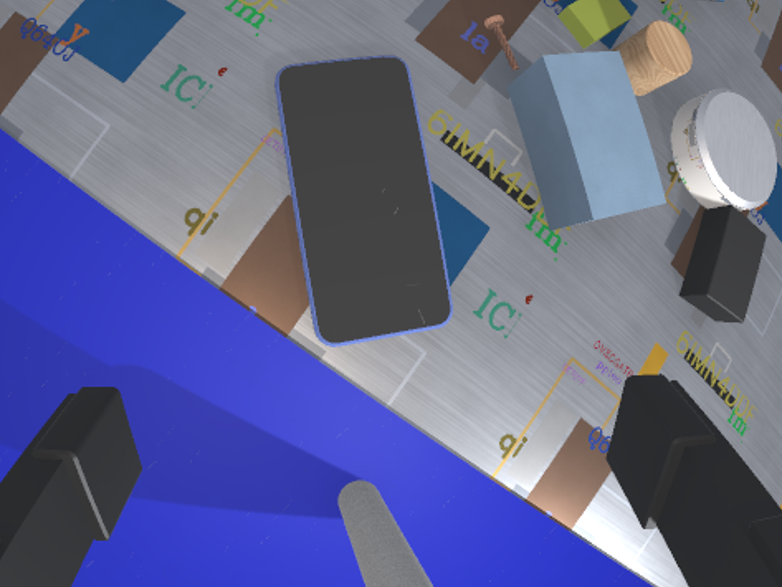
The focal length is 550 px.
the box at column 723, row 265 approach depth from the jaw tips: 21 cm
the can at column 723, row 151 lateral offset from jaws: 23 cm to the right
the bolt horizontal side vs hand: right
